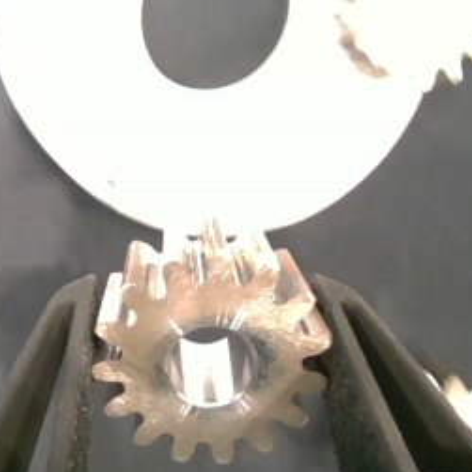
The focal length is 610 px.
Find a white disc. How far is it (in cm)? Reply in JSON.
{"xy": [243, 153], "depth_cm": 20.2}
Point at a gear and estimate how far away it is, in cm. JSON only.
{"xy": [414, 25], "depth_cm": 16.4}
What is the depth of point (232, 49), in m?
0.195
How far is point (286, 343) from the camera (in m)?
0.103
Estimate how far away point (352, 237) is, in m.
0.213
